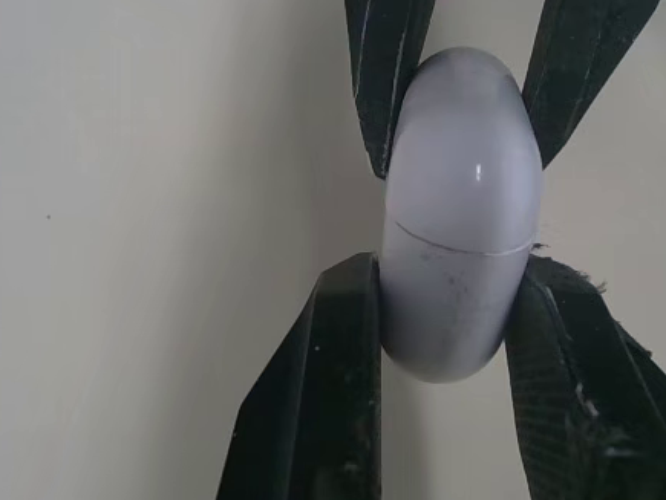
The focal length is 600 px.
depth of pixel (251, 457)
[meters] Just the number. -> 0.064
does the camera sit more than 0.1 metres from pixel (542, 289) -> No.
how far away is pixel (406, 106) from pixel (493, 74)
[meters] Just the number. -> 0.013
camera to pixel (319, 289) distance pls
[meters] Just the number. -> 0.078
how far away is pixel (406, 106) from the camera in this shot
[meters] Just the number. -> 0.083
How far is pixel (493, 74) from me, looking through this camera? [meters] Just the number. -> 0.081
